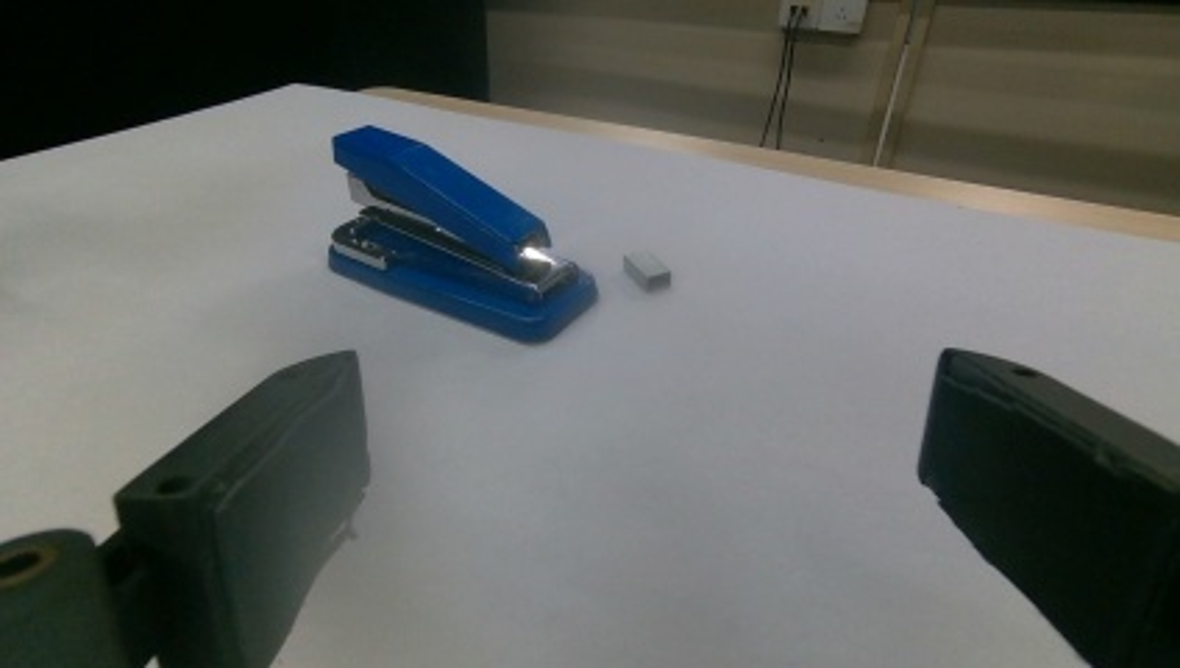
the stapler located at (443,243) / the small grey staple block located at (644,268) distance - 9.0 cm
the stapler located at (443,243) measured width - 5.9 cm
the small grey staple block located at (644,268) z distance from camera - 27.8 cm
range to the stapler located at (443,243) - 26.6 cm
